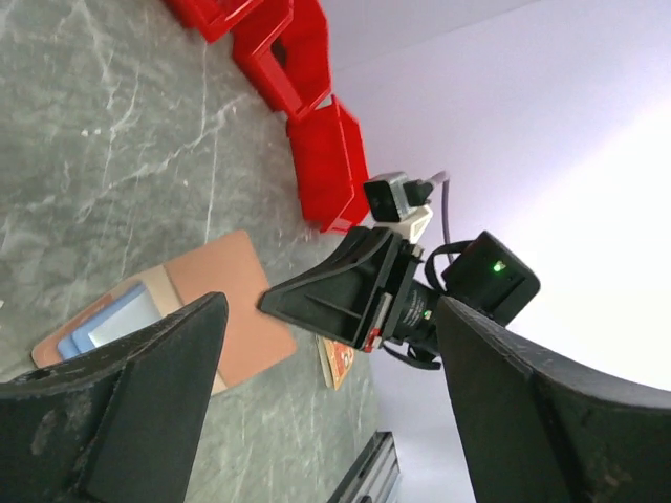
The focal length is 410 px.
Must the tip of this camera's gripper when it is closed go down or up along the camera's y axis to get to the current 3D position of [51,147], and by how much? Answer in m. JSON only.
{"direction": "up", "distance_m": 0.081}

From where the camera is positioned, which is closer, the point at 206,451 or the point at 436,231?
the point at 206,451

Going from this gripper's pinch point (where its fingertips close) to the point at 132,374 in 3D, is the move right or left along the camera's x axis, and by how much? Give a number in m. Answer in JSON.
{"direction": "left", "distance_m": 0.043}

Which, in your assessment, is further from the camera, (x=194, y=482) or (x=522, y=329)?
(x=522, y=329)

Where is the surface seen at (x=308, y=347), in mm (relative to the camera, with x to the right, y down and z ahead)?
(-32, 115, 505)

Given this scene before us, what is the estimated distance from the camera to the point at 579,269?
661 mm

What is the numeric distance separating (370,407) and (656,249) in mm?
511

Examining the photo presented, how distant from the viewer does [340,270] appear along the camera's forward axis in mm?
315

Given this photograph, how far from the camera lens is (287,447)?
41.4 centimetres

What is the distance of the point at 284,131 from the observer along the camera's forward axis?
568 mm

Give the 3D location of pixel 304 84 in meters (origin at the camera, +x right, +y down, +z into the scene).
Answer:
(-0.040, -0.229, 0.551)

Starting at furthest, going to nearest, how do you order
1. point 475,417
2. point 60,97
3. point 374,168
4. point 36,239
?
1. point 374,168
2. point 60,97
3. point 36,239
4. point 475,417

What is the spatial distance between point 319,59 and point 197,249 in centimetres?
39.3

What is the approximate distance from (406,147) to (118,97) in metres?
0.57

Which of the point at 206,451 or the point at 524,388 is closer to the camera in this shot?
the point at 524,388

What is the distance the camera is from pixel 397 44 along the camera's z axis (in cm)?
77.2

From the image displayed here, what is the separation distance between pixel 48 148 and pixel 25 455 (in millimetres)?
233

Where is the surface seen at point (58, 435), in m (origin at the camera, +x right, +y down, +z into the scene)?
(-0.042, 0.028, 0.062)

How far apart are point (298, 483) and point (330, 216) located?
0.32m

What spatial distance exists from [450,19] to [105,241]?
71.0 cm

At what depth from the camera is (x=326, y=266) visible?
0.32 meters

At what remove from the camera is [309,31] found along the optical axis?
58.2cm

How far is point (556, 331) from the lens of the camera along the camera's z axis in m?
0.67

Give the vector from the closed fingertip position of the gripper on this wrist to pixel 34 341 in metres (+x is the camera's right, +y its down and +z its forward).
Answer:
(-0.155, 0.026, 0.058)

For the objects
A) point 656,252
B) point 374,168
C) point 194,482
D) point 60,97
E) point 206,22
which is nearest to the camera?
point 60,97

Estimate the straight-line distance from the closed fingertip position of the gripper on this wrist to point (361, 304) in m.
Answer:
0.18

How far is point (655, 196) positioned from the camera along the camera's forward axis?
628 mm
